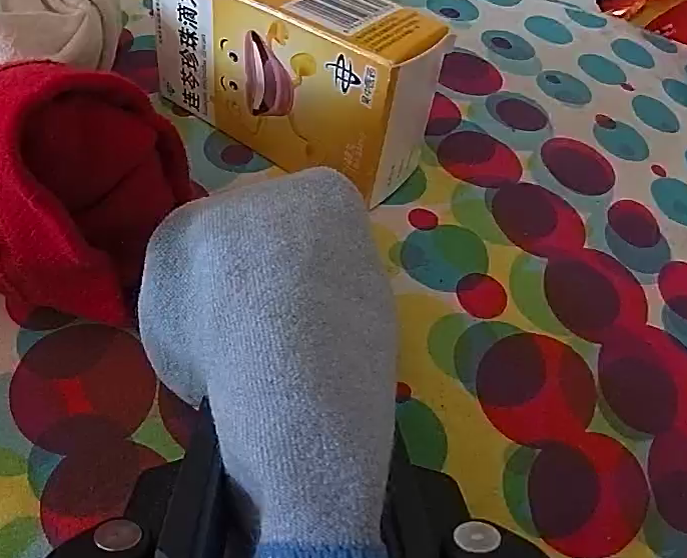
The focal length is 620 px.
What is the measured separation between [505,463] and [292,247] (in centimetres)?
6.9

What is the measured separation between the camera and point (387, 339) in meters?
0.104

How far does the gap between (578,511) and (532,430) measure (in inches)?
0.88

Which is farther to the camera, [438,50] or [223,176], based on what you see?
[223,176]

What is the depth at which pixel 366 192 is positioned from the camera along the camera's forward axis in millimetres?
165

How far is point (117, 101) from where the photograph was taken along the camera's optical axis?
11.2cm

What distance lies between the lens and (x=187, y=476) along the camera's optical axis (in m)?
0.087

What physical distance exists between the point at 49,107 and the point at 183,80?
89 mm

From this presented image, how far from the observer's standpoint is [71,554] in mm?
70

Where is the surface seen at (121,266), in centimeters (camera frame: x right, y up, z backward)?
(-4.7, 0.3, -12.5)

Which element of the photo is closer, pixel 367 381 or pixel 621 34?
pixel 367 381

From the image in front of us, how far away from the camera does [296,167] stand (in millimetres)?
174

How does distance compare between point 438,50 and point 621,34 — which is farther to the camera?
point 621,34

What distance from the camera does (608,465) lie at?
0.132m

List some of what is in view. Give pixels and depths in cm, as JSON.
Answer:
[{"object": "yellow box", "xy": [300, 65], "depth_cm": 14.9}, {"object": "rolled grey-blue sock", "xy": [279, 305], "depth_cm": 9.9}]

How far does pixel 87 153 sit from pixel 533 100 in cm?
17.0

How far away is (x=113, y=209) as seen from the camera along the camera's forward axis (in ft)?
0.394

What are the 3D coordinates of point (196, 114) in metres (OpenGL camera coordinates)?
(-0.046, 0.053, -0.188)
